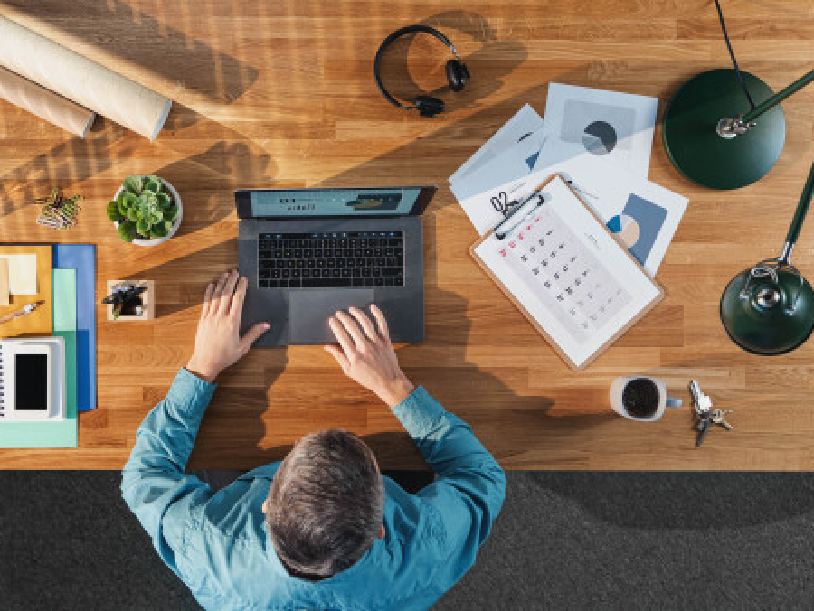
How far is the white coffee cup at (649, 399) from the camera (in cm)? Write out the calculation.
Endpoints: (608, 401), (682, 401)
Physical span: about 16.6 cm
Span in pixels = 682 - 608 = 74 px
Focal length: about 590 px
Distance from the camera = focal length * physical span / span in pixels = 590 * 16.6 / 74 = 132.4 cm
